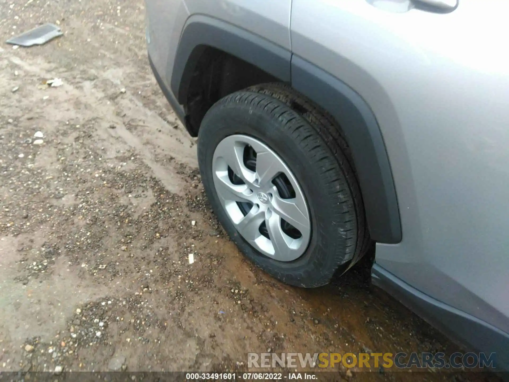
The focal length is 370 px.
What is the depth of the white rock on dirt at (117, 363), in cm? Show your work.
Edge pixels: (108, 363), (124, 363)
Real size ≈ 7.3 cm
Apparent size = 124 - 108 = 16 px
Depth = focal length * real size / apparent size = 370 * 7.3 / 16 = 168.8 cm
